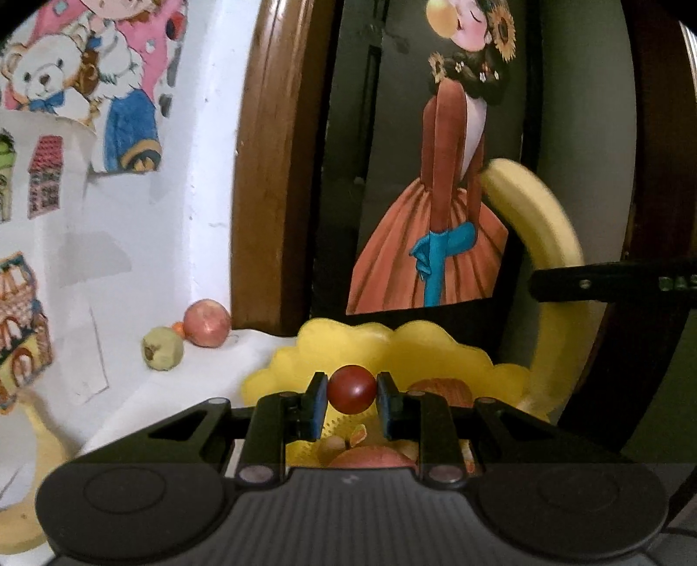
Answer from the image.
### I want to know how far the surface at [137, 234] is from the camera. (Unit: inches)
11.6

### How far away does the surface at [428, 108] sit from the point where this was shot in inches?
26.0

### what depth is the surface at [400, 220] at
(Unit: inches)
29.2

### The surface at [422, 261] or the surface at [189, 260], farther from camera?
surface at [422, 261]

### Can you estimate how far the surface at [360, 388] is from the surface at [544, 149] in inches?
59.2

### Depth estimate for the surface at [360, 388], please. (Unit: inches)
5.8

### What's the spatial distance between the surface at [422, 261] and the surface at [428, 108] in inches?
15.6

